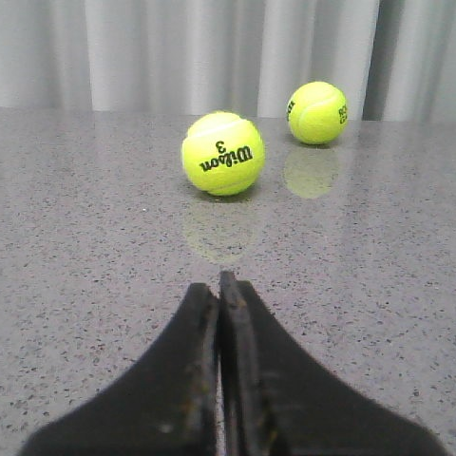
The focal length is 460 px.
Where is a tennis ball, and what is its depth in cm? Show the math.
Pixel: (221, 149)
Opposite edges: (186, 135), (259, 172)
Span in the image = sqrt((259 - 186)^2 + (172 - 135)^2) = 82 px
Actual span ≈ 6.6 cm
Distance from the camera = focal length * actual span / span in the image = 460 * 6.6 / 82 = 37.0 cm
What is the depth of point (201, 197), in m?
0.392
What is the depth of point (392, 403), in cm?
19.7
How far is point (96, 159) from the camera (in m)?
0.476
